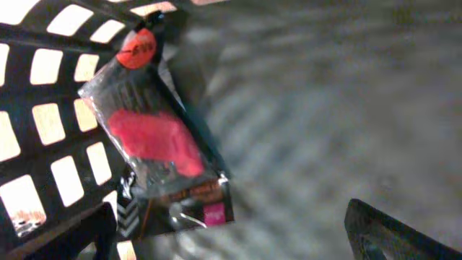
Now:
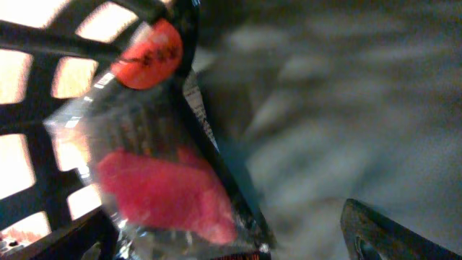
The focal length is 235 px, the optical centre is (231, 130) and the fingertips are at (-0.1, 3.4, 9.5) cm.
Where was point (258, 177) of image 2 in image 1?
[214, 128]
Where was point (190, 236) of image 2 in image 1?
[171, 165]
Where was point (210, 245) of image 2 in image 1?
[185, 172]
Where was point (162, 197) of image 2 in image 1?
[150, 139]
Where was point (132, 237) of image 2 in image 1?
[134, 165]
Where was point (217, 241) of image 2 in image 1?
[189, 169]
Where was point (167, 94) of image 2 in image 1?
[148, 73]
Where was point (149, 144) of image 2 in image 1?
[139, 106]
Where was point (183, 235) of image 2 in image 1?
[166, 165]
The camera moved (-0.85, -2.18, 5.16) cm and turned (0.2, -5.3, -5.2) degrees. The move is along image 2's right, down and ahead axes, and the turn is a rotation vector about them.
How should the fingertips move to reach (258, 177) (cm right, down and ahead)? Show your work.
Match in image 1: (214, 128)
Lens distortion: small
Corrected for the turn = (214, 128) rotated by (-0.2, 5.3, 5.2) degrees = (236, 128)
Parallax in y = 128 - 177 = -49 px
Pixels from centre = 128 - 130 = -2 px
Depth = (focal length * move down - pixels from centre * move ahead) / parallax = (235 * (-2.18) - (-2) * 5.16) / (-49) = (-512.3 - (-10.32)) / (-49) = -501.98 / (-49) = 10.2 cm
Right of the camera = (x - centre x) * depth / focal length = (258 - 231) * 10.2 / 235 = 1.2 cm
Down from the camera = (y - centre y) * depth / focal length = (177 - 130) * 10.2 / 235 = 2.0 cm
From the fingertips = (right, down, depth) - fingertips = (1.2, 2.0, 10.2) - (-0.1, 3.4, 9.5) = (1.3, -1.4, 0.7) cm
Between the fingers? maybe
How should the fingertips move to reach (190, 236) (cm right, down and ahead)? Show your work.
Match in image 1: (171, 165)
Lens distortion: small
Corrected for the turn = (171, 165) rotated by (-0.2, 5.3, 5.2) degrees = (191, 161)
Parallax in y = 161 - 236 = -75 px
Pixels from centre = 161 - 130 = 31 px
Depth = (focal length * move down - pixels from centre * move ahead) / parallax = (235 * (-2.18) - 31 * 5.16) / (-75) = (-512.3 - 159.96) / (-75) = -672.26 / (-75) = 9.0 cm
Right of the camera = (x - centre x) * depth / focal length = (190 - 231) * 9.0 / 235 = -1.6 cm
Down from the camera = (y - centre y) * depth / focal length = (236 - 130) * 9.0 / 235 = 4.1 cm
From the fingertips = (right, down, depth) - fingertips = (-1.6, 4.1, 9.0) - (-0.1, 3.4, 9.5) = (-1.5, 0.7, -0.5) cm
Between the fingers? yes
